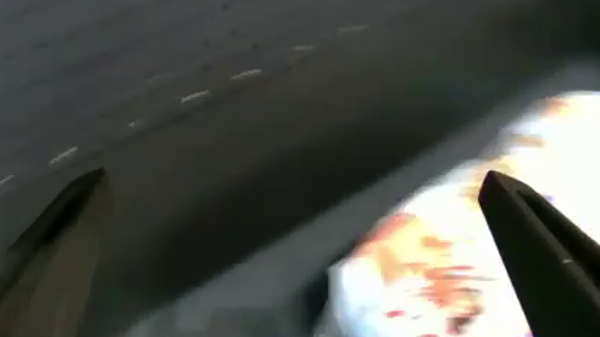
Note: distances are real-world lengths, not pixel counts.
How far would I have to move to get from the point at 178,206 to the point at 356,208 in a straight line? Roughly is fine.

Around 14 cm.

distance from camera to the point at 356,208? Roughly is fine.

Close to 37 cm.

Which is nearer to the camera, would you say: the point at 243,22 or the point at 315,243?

Pretty sure it's the point at 315,243.

